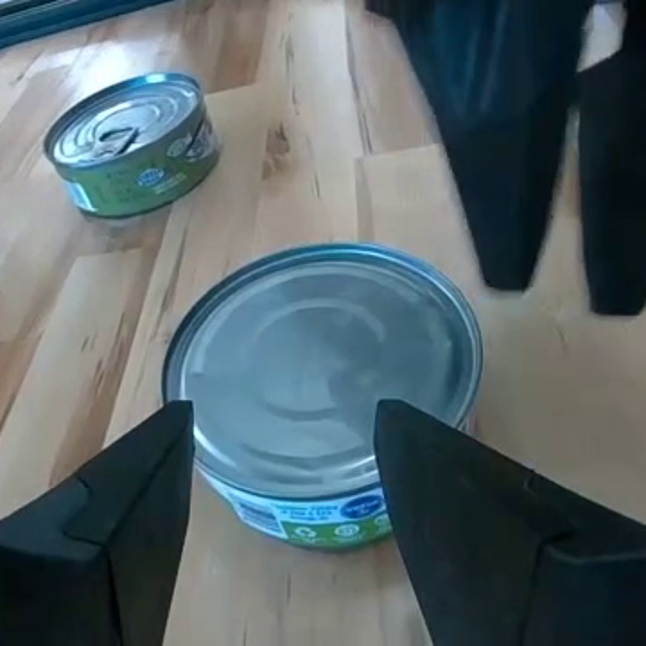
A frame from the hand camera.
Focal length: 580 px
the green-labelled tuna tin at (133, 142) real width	7.5 cm
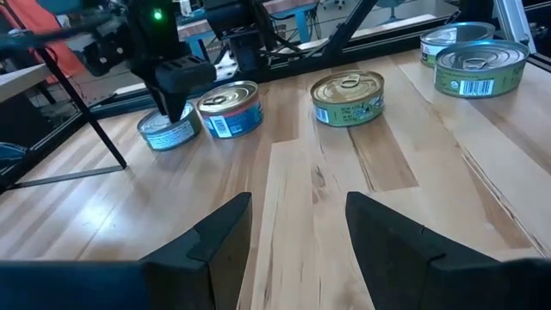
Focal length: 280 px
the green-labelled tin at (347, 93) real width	7.8 cm
